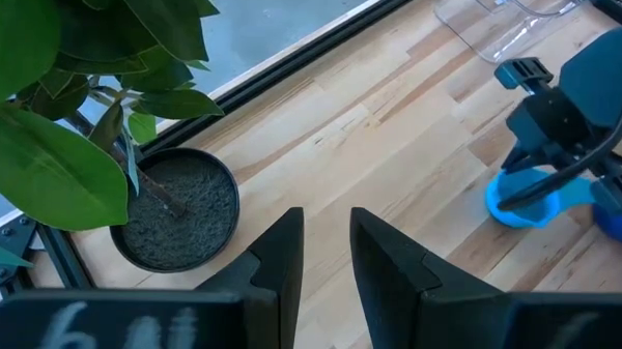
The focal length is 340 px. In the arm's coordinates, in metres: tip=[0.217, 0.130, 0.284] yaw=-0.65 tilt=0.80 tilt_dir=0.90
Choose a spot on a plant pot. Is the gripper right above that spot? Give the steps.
Plant pot: at (175, 206)
Going straight down, the gripper lands at: (305, 296)
Error right in the picture: about -0.123 m
Error up in the picture: about 0.070 m
Picture right, in the arm's axes = (cos(yaw), sin(yaw)) = (cos(-0.65), sin(-0.65)) = (0.796, -0.605)
Picture up, in the arm's axes = (-sin(yaw), cos(yaw)) = (0.605, 0.796)
Move = error right * picture right + error up * picture up = -0.123 * (0.796, -0.605) + 0.070 * (0.605, 0.796) = (-0.056, 0.130) m
New position = tip + move = (0.217, 0.130) + (-0.056, 0.130) = (0.161, 0.260) m
Distance to move = sqrt((-0.056)^2 + 0.130^2) = 0.142 m
Lined up (within 0.02 m)? 0.142 >= 0.02, so no
